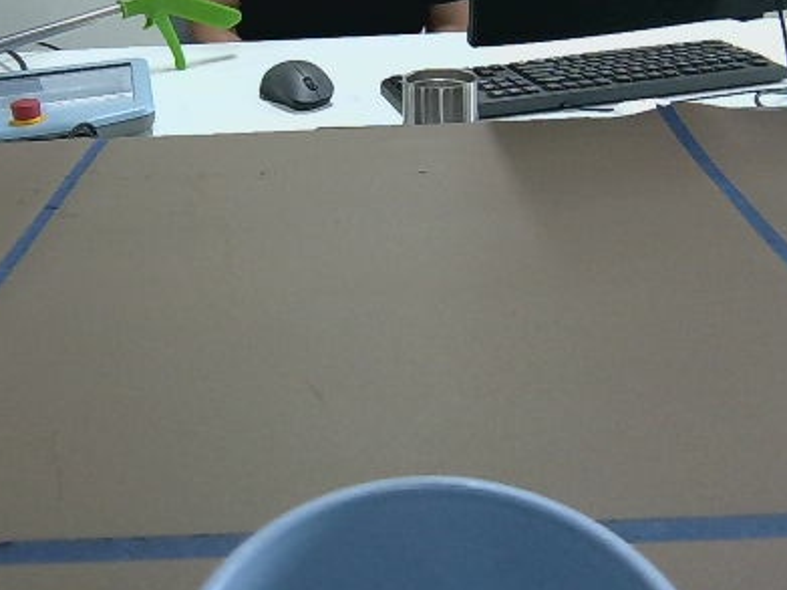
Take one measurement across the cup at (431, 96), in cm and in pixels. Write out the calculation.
True size ≈ 5.4 cm
Edge pixels: (403, 96), (476, 96)
Size in pixels = 476 - 403 = 73 px
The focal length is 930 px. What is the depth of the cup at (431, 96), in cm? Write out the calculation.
Depth = focal length * true size / size in pixels = 930 * 5.4 / 73 = 68.8 cm
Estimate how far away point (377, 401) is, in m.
0.367
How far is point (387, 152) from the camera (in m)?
0.619
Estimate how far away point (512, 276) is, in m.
0.456
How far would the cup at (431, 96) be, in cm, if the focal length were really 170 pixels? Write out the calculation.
Depth = focal length * true size / size in pixels = 170 * 5.4 / 73 = 12.6 cm
